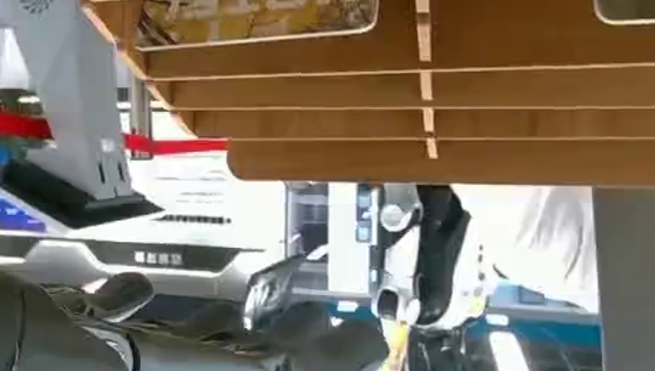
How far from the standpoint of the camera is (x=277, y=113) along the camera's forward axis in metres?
0.257

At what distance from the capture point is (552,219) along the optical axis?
0.944 meters

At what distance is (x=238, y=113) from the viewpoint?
25.9cm

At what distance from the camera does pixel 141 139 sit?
1.855 m

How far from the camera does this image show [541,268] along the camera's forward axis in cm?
99.0

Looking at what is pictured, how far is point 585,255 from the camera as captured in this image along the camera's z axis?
95.9 centimetres

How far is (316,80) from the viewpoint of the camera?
8.97 inches
